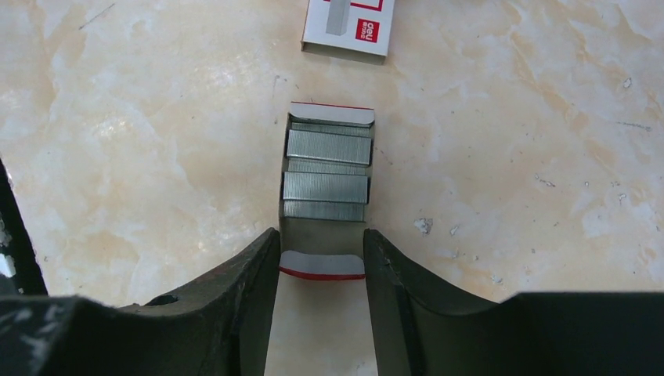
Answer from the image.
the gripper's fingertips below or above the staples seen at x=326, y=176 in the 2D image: below
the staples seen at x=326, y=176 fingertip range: 0.03 m
